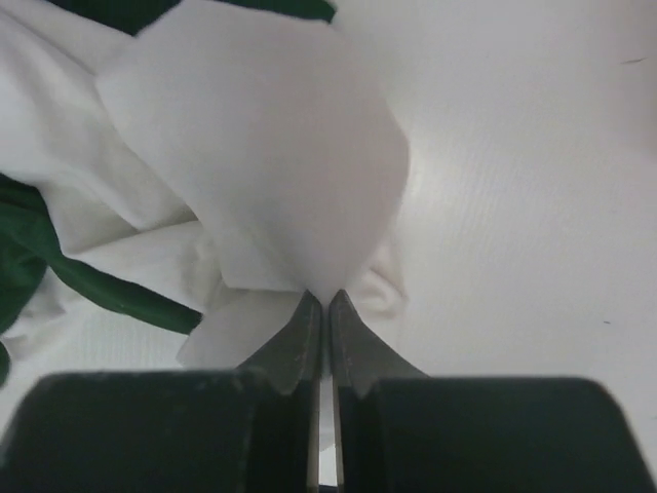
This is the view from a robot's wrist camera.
Prompt: Farther one, the spot at x=22, y=45 or the spot at x=467, y=128? Answer in JSON.
Response: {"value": "spot at x=467, y=128"}

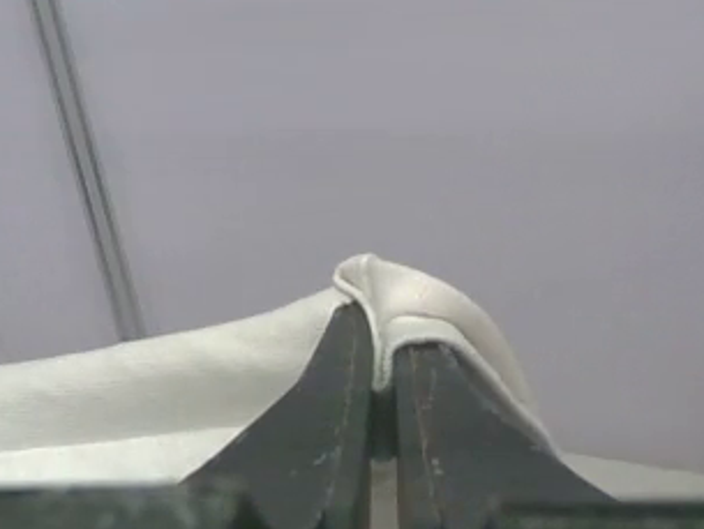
Prompt: Farther one, the spot at x=421, y=426 or the spot at x=206, y=322? Answer in JSON.
Response: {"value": "spot at x=206, y=322"}

